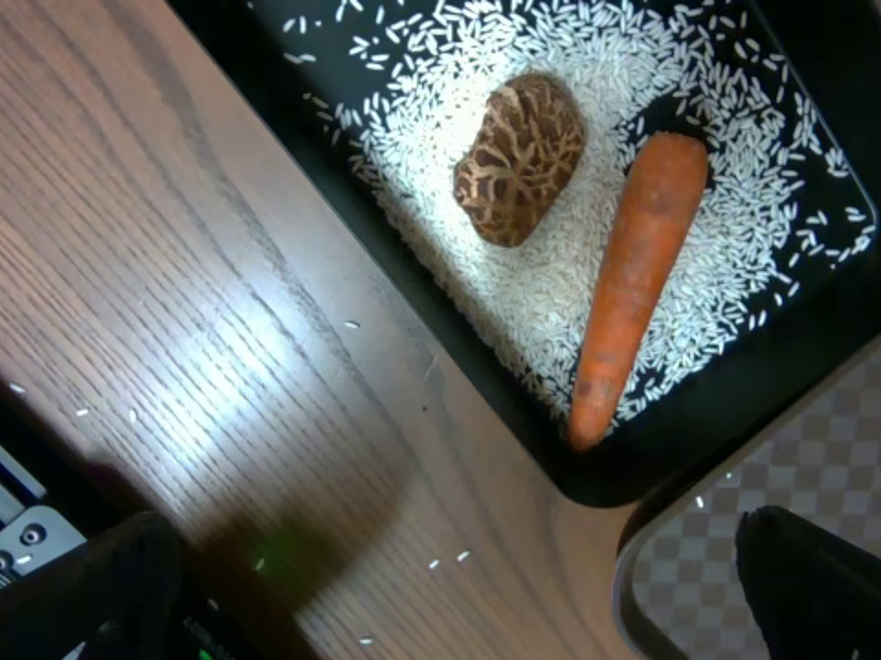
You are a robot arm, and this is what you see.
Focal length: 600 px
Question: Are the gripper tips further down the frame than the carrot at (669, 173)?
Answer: yes

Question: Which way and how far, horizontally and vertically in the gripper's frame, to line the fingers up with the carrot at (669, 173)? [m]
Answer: right 0.077 and up 0.028

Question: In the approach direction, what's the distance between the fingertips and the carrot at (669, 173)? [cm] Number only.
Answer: 15.2

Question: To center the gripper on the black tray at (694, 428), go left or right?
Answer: right

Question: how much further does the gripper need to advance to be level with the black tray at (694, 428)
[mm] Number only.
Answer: 143

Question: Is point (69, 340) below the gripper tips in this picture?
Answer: no

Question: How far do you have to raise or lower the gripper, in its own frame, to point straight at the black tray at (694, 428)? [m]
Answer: down 0.079

